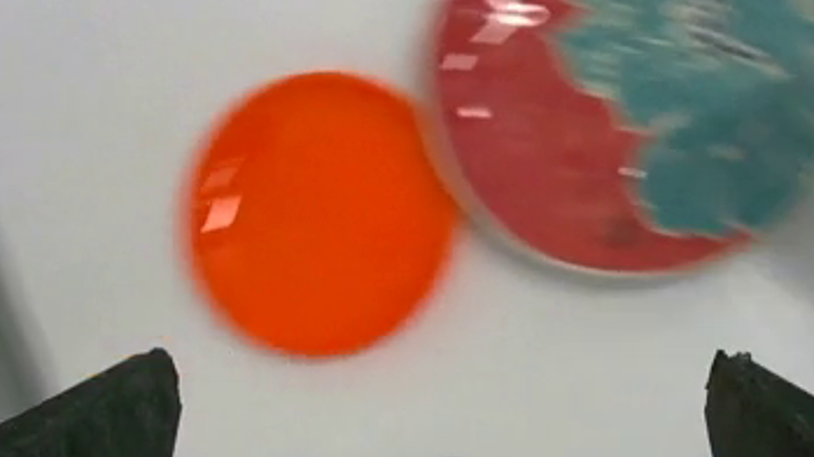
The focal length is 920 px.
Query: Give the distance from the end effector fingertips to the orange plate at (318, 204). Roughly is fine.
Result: Around 355 mm, I'd say.
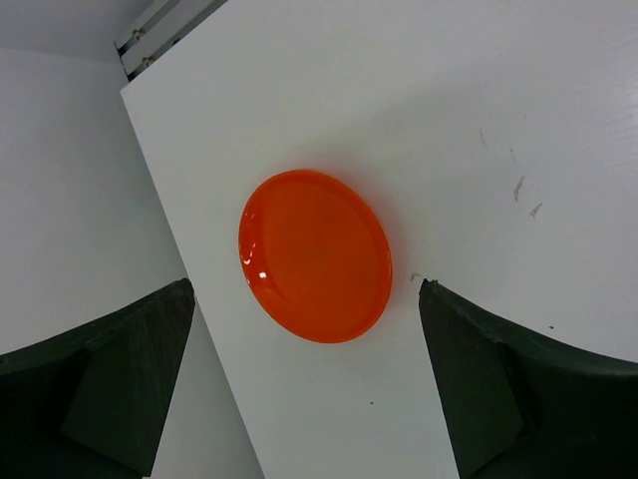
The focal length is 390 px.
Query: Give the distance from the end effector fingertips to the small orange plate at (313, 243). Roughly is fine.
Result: Around 183 mm, I'd say.
